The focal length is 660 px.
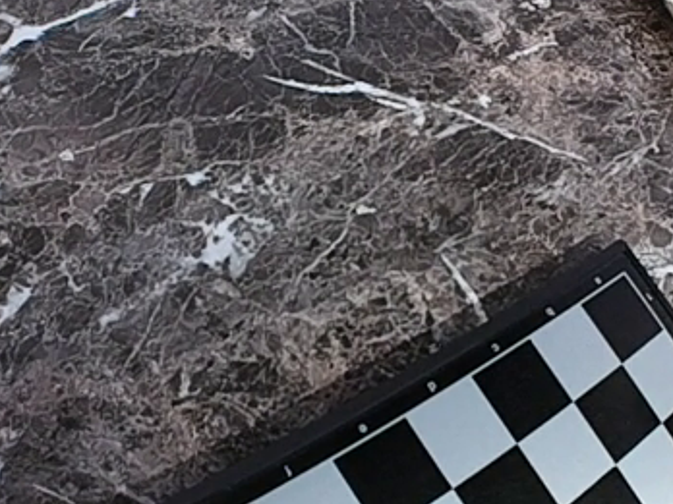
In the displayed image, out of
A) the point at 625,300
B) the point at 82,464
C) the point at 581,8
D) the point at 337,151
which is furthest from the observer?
the point at 581,8

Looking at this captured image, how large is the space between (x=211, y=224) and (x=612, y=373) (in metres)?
0.18

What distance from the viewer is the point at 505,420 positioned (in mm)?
241

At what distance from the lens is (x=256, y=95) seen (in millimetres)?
313

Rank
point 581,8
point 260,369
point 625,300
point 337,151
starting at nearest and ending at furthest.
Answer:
point 260,369, point 625,300, point 337,151, point 581,8

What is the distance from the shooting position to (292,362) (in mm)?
256

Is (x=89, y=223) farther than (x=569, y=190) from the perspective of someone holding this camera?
No

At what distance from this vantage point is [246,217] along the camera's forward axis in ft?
0.93

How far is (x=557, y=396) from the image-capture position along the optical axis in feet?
0.82

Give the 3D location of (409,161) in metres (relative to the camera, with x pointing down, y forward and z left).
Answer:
(-0.043, 0.311, -0.034)

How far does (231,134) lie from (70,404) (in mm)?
140

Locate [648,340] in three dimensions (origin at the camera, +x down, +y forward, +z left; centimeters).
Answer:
(4.0, 26.9, -13.7)

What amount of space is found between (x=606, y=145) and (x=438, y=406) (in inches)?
7.45

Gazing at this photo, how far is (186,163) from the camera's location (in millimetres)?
289

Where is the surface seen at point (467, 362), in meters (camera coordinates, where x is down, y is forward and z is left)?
(0.043, 0.250, -0.050)

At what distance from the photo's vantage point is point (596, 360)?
260mm

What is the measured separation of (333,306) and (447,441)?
0.07 m

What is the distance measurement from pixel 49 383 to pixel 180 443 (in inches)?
2.19

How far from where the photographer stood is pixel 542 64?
0.36 metres

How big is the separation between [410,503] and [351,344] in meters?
0.07

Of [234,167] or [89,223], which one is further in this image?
[234,167]

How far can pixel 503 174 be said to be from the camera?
0.32 m

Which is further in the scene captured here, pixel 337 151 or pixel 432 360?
pixel 337 151
